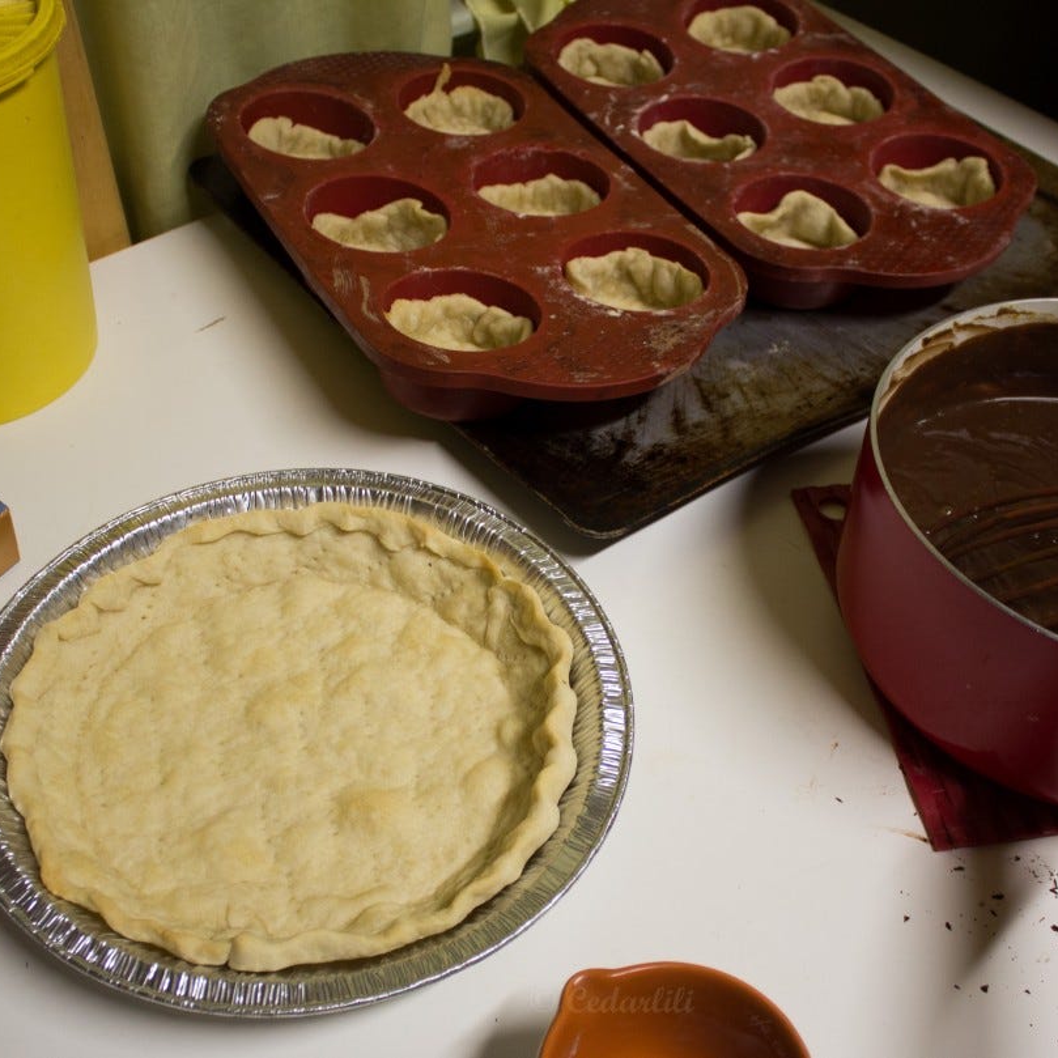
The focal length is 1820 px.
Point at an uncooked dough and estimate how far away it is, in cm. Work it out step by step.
Position in the image: (290, 735)
Edges: (9, 784), (572, 691)
Apparent size = √((572 - 9)² + (784 - 691)²) = 571 px
Physical size ≈ 22.0 cm
Depth = focal length × physical size / apparent size = 1820 × 22.0 / 571 = 70.1 cm
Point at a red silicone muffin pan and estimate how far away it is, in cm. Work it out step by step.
Position in the image: (474, 233)
Edges: (220, 97), (699, 353)
Apparent size = √((699 - 220)² + (353 - 97)²) = 543 px
Physical size ≈ 25.8 cm
Depth = focal length × physical size / apparent size = 1820 × 25.8 / 543 = 86.5 cm
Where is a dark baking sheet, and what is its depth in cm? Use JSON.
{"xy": [768, 366], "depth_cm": 87.0}
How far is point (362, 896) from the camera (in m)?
0.661
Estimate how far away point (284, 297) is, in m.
0.888
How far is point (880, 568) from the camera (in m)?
0.707
